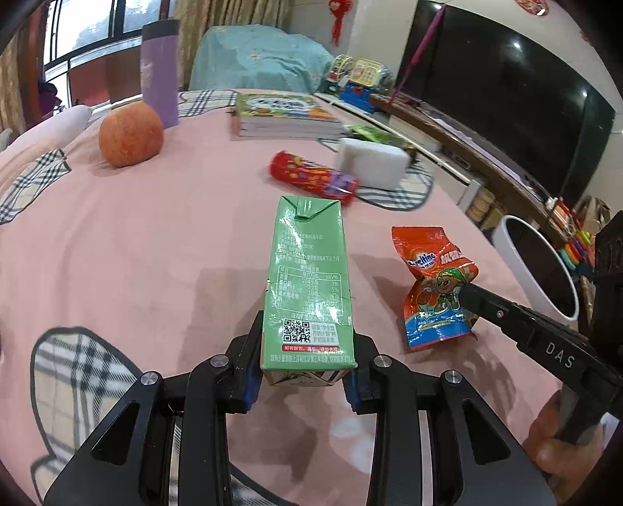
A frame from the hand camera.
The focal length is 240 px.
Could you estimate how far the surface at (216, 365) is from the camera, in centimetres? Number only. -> 7.2
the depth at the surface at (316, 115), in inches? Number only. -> 13.5
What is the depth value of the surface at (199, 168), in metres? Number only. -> 0.240
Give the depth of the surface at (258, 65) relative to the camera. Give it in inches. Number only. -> 46.1
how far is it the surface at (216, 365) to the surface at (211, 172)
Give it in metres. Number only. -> 0.221
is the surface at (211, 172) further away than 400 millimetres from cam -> nope
